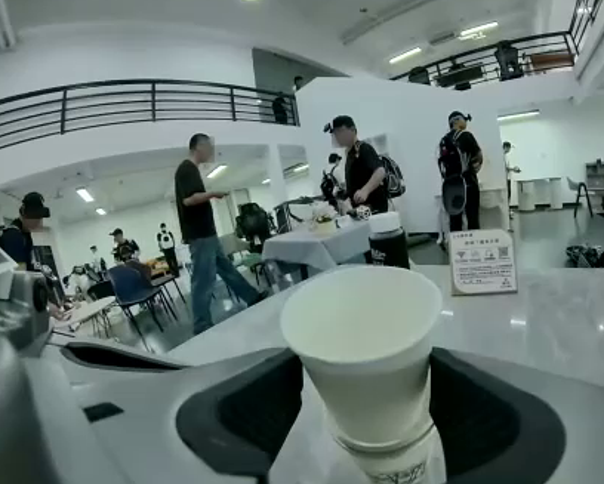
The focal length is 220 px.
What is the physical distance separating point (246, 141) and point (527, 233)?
5065 millimetres

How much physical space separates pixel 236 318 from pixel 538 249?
9.789ft

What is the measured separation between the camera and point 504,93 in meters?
2.575

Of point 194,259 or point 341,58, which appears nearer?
point 194,259

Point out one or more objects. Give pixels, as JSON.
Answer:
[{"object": "white cup", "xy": [364, 348]}]

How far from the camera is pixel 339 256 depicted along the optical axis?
121.6 cm

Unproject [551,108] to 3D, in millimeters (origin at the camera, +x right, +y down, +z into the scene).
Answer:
(4678, -2774, 2236)

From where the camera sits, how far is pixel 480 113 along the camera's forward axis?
7.333 feet

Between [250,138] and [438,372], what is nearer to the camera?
[438,372]

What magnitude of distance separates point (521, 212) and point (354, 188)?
426.6cm

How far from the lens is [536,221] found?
245.0 cm

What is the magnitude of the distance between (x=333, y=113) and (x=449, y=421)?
460.9 cm

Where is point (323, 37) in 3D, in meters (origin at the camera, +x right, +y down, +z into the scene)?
(0.220, -5.351, 4.722)

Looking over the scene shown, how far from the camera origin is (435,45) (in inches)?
152.45

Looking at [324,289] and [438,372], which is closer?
[438,372]

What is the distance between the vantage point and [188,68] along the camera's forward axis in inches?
145.52

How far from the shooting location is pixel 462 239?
1.083ft

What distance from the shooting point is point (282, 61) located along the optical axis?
468.0 centimetres
